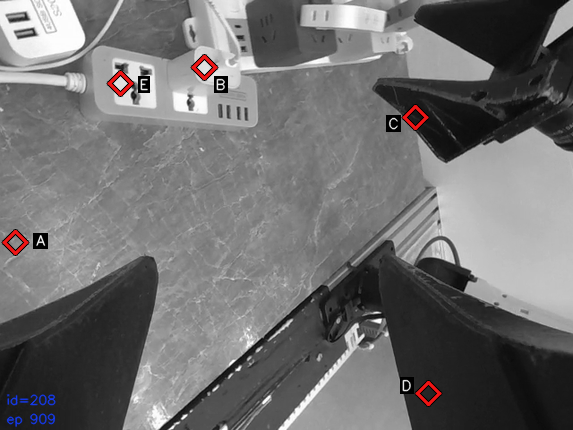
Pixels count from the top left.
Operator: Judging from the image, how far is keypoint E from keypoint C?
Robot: 221 millimeters
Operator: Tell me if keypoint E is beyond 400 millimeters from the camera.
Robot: No
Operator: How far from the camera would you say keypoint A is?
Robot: 262 millimeters
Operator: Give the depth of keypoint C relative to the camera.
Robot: 293 millimeters
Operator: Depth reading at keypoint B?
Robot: 285 millimeters
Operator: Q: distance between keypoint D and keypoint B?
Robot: 259 millimeters
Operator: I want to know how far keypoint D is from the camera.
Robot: 106 millimeters
